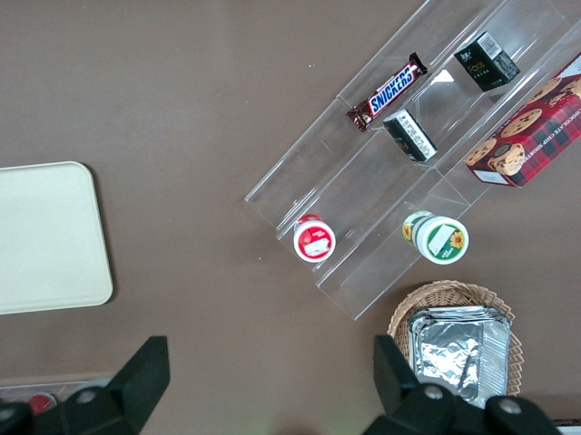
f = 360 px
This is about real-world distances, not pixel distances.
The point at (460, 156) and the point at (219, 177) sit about 39 centimeters from each other.
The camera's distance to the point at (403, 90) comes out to 49 centimeters.
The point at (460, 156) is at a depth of 55 centimeters.
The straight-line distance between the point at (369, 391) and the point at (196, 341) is 34 centimeters.
